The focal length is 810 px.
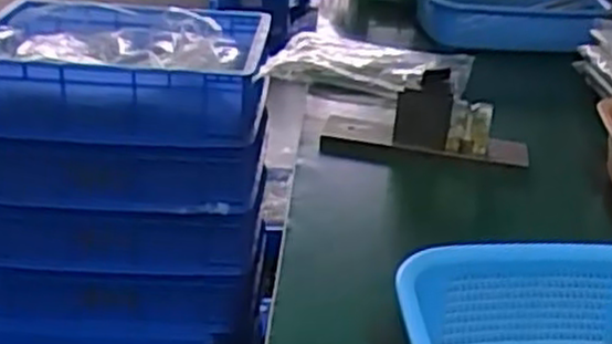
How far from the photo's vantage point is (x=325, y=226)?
707mm

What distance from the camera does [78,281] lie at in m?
1.242

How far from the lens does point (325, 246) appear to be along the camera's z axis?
68.2 centimetres

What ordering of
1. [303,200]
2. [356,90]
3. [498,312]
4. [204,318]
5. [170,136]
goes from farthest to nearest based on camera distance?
[204,318]
[170,136]
[356,90]
[303,200]
[498,312]

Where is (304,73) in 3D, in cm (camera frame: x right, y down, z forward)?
(-0.2, -12.2, 100.9)

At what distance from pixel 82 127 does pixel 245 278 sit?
1.052 ft

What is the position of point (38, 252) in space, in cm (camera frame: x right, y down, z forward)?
(-38.4, 11.5, 122.4)

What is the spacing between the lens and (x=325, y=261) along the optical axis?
66.2 cm

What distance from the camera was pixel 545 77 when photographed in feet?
3.572

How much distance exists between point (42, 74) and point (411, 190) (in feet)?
1.940

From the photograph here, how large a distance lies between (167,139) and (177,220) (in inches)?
4.78

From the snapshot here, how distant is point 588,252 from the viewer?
53.1 cm

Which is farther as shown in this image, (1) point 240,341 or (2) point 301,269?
(1) point 240,341

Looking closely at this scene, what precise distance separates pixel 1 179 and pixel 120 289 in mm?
232

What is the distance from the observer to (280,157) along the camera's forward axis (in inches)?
98.08

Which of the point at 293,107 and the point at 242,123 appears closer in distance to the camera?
the point at 242,123

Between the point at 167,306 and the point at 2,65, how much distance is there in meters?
0.418

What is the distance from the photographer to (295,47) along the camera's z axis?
3.622 ft

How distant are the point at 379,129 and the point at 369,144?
0.066 feet

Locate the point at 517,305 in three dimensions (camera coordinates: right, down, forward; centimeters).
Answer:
(14.2, 9.0, 54.2)

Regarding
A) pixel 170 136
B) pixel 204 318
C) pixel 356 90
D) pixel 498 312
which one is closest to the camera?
pixel 498 312

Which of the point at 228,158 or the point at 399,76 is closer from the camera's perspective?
the point at 399,76

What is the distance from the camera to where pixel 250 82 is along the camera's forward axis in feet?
3.569
